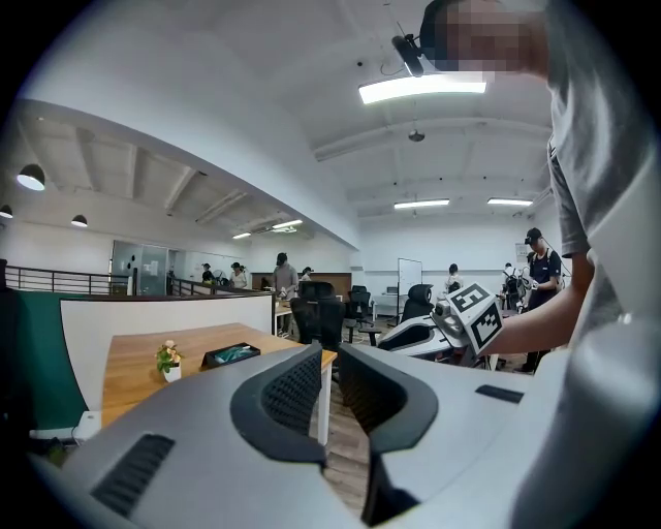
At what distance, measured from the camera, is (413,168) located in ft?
9.09

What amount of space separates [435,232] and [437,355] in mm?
5023

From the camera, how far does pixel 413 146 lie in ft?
7.19

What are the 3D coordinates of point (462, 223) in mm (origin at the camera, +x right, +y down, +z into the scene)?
(3923, -1263, 3754)

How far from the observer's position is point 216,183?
3.26m

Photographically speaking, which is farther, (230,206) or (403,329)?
(230,206)

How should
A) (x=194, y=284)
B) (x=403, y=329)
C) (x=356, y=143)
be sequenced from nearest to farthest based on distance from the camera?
(x=403, y=329), (x=356, y=143), (x=194, y=284)

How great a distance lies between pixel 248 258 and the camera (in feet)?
20.00

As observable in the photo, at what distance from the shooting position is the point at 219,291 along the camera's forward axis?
7.788 ft

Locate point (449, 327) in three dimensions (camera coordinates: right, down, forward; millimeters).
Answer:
(181, 93, 194)

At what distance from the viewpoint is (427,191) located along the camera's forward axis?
340.1 cm

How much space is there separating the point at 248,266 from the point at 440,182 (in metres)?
7.06

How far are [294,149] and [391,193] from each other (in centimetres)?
270.2

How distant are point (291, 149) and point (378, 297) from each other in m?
4.26

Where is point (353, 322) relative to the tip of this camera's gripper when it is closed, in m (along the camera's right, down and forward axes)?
(0.242, 0.563, 1.506)

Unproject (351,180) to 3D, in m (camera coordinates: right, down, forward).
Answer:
(0.499, -2.029, 3.395)

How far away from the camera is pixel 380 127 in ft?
6.50

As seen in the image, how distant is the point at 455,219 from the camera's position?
3832mm

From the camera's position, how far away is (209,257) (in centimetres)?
507.9

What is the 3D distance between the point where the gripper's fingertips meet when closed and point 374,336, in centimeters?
162.4

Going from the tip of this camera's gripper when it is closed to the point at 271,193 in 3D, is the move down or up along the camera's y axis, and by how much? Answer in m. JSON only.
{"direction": "up", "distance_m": 0.932}

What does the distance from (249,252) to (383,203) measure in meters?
5.36

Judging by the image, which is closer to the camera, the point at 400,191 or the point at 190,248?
the point at 400,191

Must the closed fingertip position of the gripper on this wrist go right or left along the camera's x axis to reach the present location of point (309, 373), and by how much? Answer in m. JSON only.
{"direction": "left", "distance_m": 0.022}

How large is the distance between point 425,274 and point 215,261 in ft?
23.92

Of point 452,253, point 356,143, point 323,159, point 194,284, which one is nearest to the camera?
point 356,143
